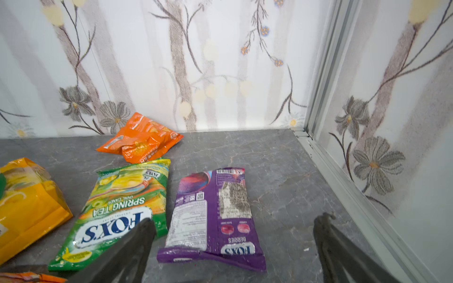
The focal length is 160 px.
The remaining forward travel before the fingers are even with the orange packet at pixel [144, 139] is 10 inches.
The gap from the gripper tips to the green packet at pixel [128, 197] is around 9 inches.
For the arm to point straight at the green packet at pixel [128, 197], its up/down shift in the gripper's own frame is 4 inches down.
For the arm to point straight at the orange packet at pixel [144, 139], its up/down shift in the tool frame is 3 inches down.
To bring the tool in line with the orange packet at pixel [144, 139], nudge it left.
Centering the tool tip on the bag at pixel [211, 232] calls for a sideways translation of 1 inch to the left.
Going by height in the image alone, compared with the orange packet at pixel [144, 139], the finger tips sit lower.
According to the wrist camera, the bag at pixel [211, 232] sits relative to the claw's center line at 5 inches down.
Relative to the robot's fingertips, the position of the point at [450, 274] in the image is lower.
